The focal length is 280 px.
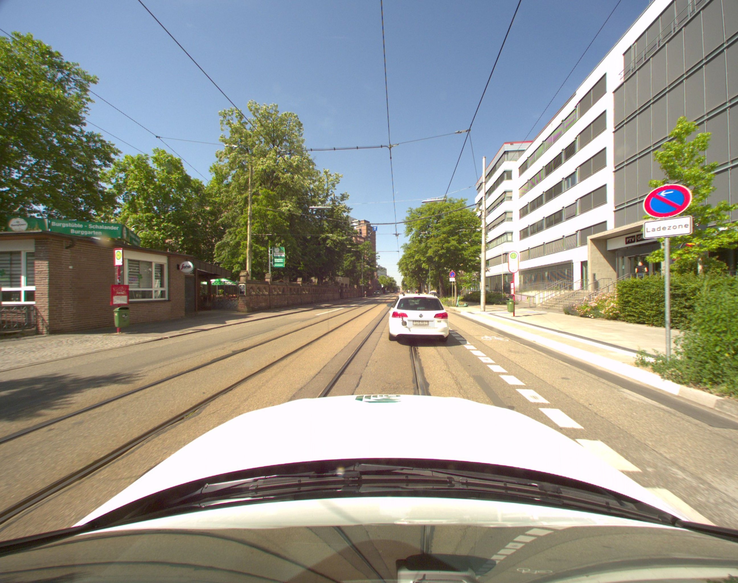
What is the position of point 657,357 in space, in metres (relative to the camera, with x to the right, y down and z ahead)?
(4.92, 1.16, 4.80)

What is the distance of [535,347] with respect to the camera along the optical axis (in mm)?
7697

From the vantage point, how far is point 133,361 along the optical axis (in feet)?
20.2

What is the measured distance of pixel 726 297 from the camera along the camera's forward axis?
25.8 ft

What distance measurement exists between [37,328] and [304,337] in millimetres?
9051

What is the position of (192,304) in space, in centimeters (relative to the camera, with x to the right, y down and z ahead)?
(-1055, 84, 1601)

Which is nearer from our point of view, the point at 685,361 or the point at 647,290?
the point at 685,361

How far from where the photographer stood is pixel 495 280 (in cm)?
4696

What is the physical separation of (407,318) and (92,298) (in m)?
12.2

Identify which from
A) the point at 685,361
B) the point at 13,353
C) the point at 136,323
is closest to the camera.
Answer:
the point at 685,361

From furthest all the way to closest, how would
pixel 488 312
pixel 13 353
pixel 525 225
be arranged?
1. pixel 525 225
2. pixel 488 312
3. pixel 13 353

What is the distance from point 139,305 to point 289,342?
9.13 meters

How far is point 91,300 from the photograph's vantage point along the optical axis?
10606mm

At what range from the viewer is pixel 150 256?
523 inches

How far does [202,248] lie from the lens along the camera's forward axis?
4789 cm

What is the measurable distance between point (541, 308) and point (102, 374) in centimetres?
2410

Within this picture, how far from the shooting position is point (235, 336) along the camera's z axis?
9.50 metres

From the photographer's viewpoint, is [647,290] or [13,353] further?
[647,290]

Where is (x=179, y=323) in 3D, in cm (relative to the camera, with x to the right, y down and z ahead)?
(-916, 154, 1298)

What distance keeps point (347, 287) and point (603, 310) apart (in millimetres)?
44243

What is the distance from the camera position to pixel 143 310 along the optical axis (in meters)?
12.7

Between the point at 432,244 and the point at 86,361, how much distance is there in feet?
85.2

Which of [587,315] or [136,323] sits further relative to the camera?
[587,315]
